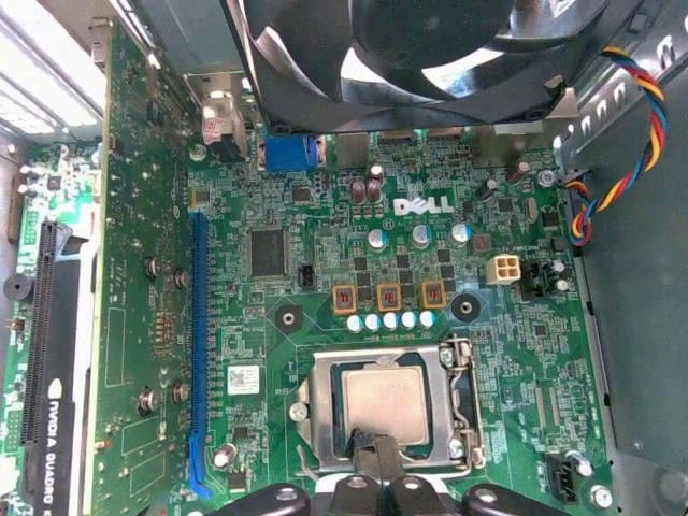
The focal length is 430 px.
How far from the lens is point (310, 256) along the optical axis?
187mm

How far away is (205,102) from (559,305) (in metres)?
0.173

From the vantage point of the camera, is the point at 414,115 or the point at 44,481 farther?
the point at 414,115

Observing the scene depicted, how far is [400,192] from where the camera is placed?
193 mm

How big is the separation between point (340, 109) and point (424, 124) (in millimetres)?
29

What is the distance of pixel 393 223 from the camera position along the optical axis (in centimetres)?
19.0

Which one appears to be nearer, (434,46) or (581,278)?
(434,46)

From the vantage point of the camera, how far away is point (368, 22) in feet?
0.316

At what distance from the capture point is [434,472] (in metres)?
0.165

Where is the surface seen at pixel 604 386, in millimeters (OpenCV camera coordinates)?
(112, 53, 181)

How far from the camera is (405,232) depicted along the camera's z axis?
0.189 meters

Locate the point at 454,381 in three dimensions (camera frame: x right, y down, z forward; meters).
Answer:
(0.045, 0.048, 0.172)

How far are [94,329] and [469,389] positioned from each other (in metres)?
0.137

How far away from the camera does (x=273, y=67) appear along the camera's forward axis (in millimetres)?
117

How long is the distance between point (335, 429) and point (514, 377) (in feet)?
0.251

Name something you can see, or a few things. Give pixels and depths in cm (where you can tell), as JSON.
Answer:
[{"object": "black bladed fan", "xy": [409, 55], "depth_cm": 10.8}, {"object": "motherboard", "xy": [324, 280], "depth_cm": 18.5}, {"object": "thin wire lever", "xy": [473, 388]}, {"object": "cpu", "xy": [384, 401], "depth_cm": 16.8}]

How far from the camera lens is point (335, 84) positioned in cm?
13.0

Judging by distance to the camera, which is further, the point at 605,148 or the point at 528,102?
the point at 605,148
